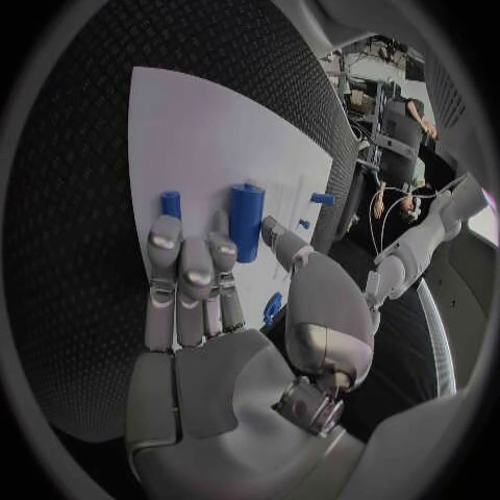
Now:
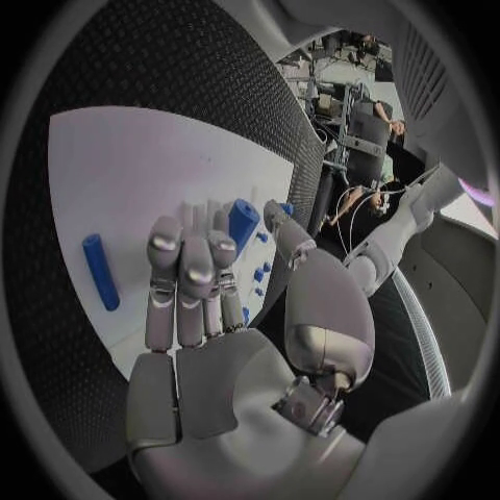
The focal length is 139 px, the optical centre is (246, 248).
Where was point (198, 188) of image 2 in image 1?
[256, 166]
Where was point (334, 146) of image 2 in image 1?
[366, 144]
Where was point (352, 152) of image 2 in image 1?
[384, 152]
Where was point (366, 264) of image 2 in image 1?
[396, 264]
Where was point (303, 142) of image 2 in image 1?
[341, 137]
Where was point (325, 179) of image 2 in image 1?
[357, 178]
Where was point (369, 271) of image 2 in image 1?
[398, 271]
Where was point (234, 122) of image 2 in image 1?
[287, 110]
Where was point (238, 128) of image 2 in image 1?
[289, 117]
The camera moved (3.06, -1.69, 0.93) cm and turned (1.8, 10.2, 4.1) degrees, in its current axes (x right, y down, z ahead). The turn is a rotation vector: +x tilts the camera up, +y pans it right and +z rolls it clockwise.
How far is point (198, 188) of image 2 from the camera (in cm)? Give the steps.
Match in image 1: (256, 166)
Lens distortion: too large to triangulate
Depth ≈ 13.3 cm
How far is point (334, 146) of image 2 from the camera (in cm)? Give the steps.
Match in image 1: (366, 144)
Lens distortion: too large to triangulate
Depth ≈ 132.5 cm
